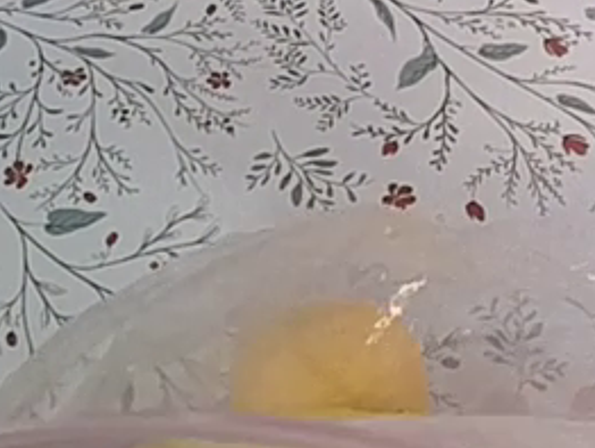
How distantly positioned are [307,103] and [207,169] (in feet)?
0.224

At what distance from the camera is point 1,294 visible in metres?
0.368

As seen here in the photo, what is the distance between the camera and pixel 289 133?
415mm

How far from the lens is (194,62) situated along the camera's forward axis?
0.451 meters

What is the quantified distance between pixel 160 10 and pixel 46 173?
0.459 feet

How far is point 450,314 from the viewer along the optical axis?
1.152 ft

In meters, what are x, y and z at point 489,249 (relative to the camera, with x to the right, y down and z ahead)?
(0.093, 0.011, 0.370)

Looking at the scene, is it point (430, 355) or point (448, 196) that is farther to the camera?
point (448, 196)

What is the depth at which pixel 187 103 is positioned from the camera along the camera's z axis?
432 millimetres

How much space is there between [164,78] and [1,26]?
5.38 inches

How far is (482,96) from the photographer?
42.4 centimetres

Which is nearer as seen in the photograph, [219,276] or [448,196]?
[219,276]

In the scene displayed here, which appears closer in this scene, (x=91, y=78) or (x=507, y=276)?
(x=507, y=276)

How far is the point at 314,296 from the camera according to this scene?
1.149 feet

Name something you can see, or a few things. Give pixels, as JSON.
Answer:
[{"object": "zipper", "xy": [312, 437]}]

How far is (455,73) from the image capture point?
434mm

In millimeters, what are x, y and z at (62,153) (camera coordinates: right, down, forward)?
(-130, -40, 418)

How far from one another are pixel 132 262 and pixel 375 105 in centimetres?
15.7
